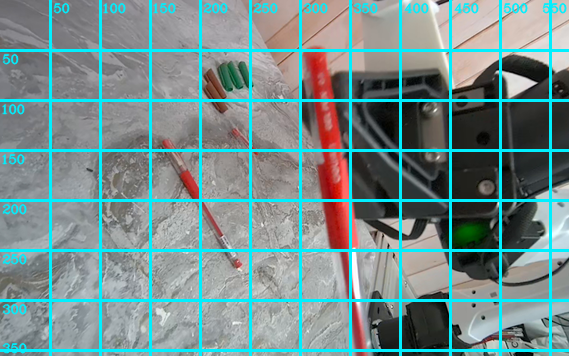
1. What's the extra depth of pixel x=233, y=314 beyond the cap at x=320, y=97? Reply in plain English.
My estimate is 21.9 cm.
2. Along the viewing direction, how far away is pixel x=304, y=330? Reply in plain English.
It's 39.9 cm away.
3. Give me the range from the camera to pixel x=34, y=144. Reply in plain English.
Around 24.5 cm.
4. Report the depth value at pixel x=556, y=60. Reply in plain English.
Roughly 58.4 cm from the viewpoint.
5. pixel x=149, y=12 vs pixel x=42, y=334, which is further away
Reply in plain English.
The farther one is pixel x=149, y=12.
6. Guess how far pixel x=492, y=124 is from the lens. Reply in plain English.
15.4 cm from the camera.
